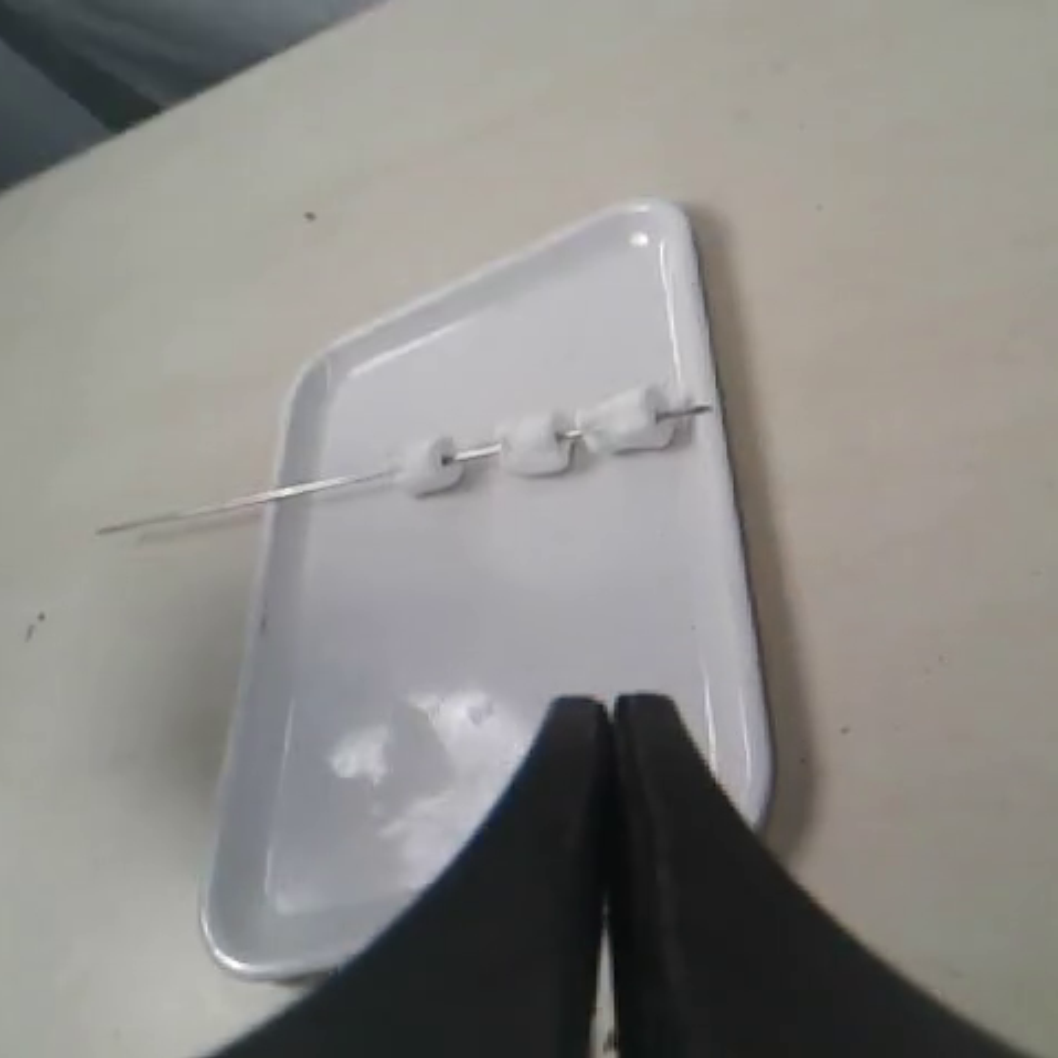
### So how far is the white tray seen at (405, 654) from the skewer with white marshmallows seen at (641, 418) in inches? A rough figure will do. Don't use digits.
Four inches

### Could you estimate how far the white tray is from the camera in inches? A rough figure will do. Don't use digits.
Fourteen inches

